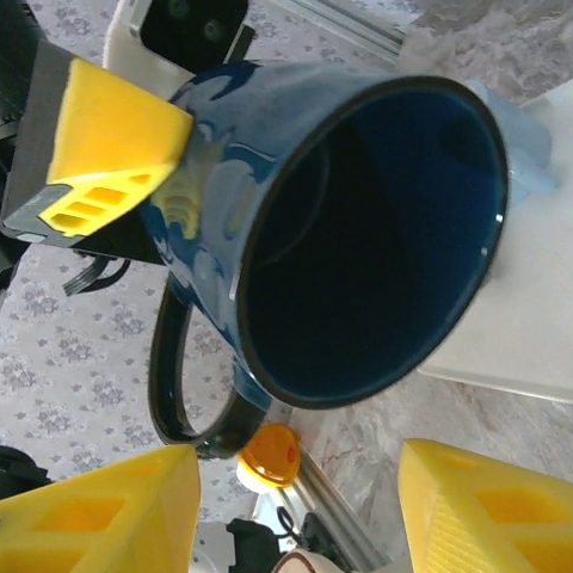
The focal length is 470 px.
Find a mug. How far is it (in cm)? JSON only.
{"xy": [328, 215], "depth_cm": 17.2}
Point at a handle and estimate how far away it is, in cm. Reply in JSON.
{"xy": [240, 418], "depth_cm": 12.4}
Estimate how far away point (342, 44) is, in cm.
79.5
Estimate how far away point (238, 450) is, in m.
0.128
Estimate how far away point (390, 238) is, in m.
0.156
